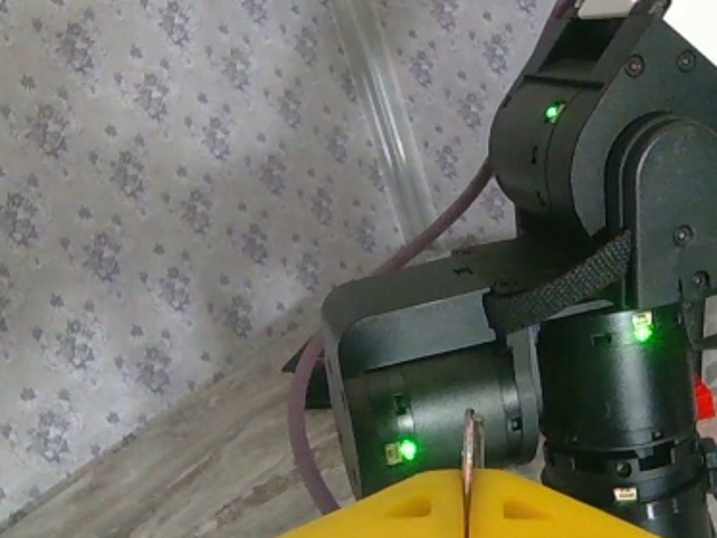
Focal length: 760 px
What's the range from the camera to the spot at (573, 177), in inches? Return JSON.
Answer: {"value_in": 8.2}
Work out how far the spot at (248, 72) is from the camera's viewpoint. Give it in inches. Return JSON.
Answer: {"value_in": 35.3}
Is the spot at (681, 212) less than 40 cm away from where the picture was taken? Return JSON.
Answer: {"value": true}
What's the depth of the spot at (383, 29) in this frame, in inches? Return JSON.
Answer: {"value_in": 39.1}
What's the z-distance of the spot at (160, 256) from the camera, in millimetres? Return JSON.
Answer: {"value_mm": 818}
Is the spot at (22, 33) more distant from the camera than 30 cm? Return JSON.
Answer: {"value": true}
